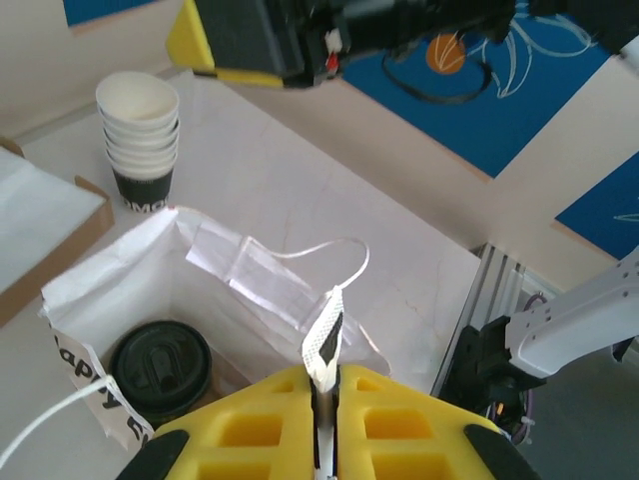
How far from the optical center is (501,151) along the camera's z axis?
662mm

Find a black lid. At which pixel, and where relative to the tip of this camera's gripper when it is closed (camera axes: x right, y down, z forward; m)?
[160,365], offset (-0.145, 0.078, 0.256)

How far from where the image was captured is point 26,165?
1.689ft

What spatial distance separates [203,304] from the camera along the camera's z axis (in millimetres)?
388

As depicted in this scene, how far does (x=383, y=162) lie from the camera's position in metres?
0.791

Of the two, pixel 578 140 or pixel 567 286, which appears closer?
pixel 578 140

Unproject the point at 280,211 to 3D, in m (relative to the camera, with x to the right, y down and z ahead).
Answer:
(-0.068, -0.047, 0.667)

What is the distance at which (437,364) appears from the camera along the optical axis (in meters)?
0.593

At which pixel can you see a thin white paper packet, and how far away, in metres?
[327, 344], 0.085 metres

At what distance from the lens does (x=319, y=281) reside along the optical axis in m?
0.611

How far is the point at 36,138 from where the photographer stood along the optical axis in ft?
1.976

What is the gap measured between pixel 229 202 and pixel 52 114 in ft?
1.061

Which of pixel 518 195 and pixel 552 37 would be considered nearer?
pixel 552 37

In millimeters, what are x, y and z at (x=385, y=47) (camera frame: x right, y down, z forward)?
(39, -113, 230)

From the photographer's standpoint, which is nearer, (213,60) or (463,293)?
(213,60)

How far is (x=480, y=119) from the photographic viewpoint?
646 mm

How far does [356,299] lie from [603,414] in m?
0.451

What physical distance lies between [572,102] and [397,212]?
0.325 meters

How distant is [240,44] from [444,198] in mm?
641
